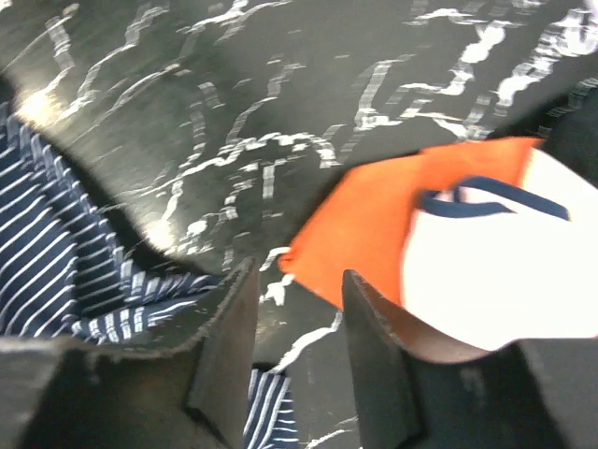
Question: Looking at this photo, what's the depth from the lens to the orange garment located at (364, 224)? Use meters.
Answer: 0.201 m

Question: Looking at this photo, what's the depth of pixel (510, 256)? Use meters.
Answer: 0.198 m

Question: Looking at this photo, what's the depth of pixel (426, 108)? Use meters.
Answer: 0.216 m

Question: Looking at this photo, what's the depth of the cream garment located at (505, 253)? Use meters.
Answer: 0.198 m

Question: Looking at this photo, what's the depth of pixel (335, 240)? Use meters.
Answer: 0.200 m

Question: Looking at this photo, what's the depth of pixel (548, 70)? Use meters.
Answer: 0.235 m

